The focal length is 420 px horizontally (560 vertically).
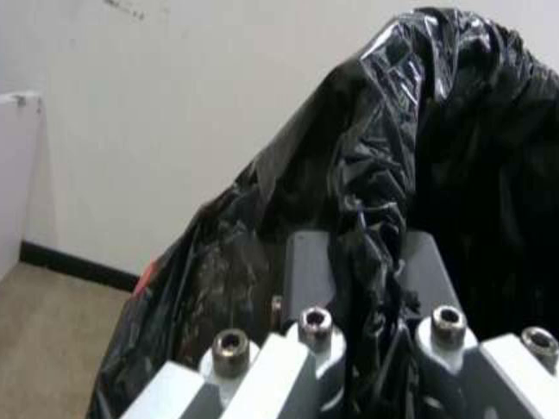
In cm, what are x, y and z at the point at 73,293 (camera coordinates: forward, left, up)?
(130.8, 61.6, -19.0)

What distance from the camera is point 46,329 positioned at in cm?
112.8

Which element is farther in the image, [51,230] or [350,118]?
[51,230]

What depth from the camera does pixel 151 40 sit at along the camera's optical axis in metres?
1.33

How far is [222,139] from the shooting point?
141.7 centimetres

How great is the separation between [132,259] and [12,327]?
39.4cm

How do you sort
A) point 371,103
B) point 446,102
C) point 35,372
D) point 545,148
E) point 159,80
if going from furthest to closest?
point 159,80
point 35,372
point 545,148
point 446,102
point 371,103

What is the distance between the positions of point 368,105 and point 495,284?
5.15 inches

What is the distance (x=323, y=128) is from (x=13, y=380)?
1.04m

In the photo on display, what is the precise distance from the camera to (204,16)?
134.2 cm

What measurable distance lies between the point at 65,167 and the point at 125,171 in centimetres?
17.3

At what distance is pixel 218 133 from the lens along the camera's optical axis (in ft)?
4.63

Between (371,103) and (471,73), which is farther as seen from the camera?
(471,73)

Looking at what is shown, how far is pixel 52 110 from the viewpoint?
132.0 centimetres

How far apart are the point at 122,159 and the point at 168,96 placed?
0.696 feet

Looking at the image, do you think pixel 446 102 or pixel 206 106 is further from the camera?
pixel 206 106

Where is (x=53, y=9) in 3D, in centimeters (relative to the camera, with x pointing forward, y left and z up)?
(127.6, 65.1, 43.5)

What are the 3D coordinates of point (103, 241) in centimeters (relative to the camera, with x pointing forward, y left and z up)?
(140.5, 56.5, -7.8)

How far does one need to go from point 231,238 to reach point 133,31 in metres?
1.31

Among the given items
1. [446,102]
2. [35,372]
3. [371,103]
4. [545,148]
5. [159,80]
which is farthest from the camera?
[159,80]

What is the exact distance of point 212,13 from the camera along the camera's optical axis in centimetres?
134.4

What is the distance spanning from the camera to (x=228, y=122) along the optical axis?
4.631ft

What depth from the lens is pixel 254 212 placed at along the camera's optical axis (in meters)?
0.15
